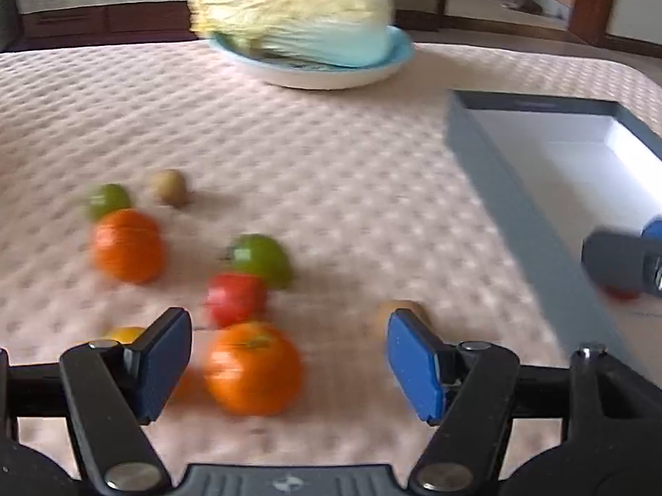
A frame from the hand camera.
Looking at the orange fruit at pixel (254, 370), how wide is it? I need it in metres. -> 0.039
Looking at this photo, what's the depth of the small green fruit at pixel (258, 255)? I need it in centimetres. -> 25.7
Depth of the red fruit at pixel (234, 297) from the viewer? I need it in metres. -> 0.228
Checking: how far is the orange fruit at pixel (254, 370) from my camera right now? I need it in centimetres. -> 19.4
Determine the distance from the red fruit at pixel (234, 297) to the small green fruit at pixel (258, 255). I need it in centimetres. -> 3.3
